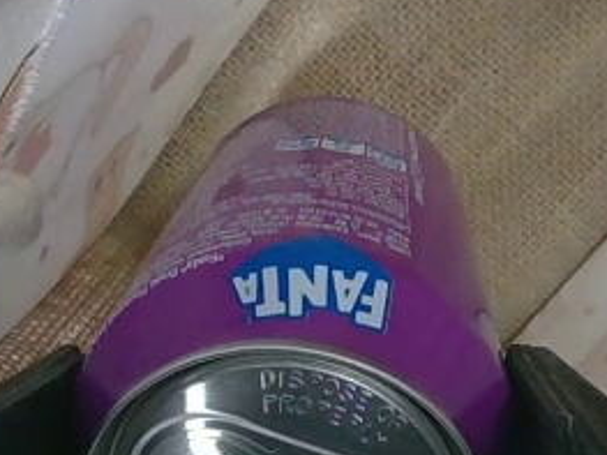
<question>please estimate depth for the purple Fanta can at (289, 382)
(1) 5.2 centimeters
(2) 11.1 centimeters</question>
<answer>2</answer>
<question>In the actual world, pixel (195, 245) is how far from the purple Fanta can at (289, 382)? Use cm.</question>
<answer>2.7 centimeters.</answer>
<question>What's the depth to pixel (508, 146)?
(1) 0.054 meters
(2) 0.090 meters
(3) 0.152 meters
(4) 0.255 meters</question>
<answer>4</answer>
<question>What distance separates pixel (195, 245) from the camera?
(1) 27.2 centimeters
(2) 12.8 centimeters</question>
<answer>2</answer>
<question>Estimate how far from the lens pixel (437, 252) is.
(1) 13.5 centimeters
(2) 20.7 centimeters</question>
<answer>1</answer>
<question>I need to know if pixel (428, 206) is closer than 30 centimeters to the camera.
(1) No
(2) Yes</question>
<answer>2</answer>
